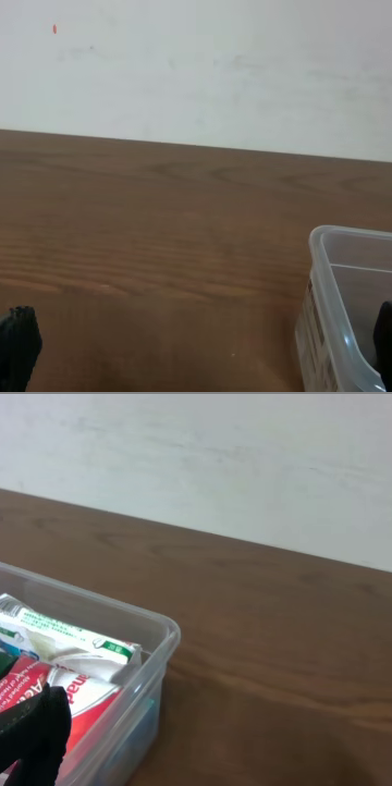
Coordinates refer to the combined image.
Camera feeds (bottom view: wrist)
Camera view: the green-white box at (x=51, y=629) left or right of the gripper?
It's left for the green-white box at (x=51, y=629).
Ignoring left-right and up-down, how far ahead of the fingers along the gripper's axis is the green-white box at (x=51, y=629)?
I'd say 0.129 m.
